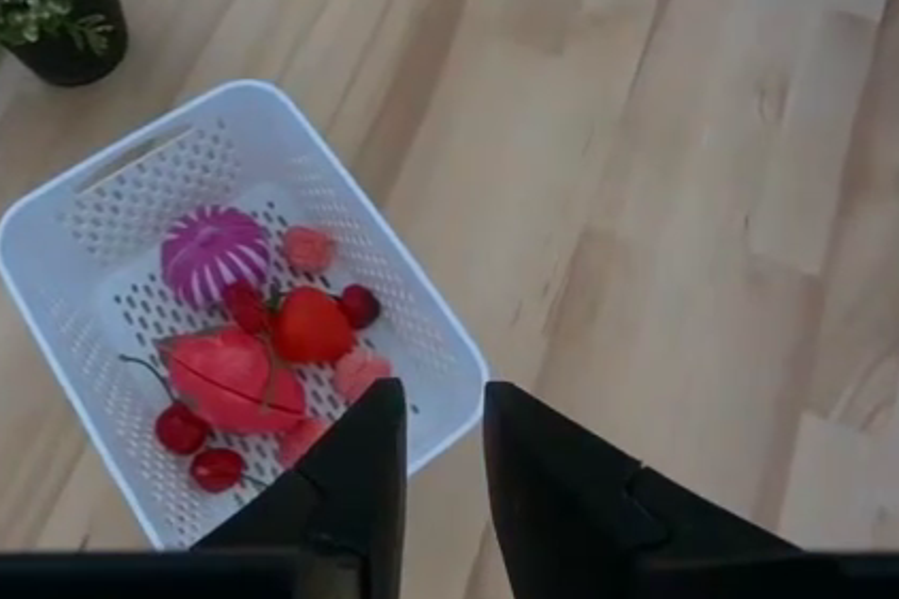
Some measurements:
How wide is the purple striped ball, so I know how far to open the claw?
5.2 cm
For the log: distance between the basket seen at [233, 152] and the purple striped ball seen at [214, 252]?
5.9 cm
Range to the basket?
35.7 cm
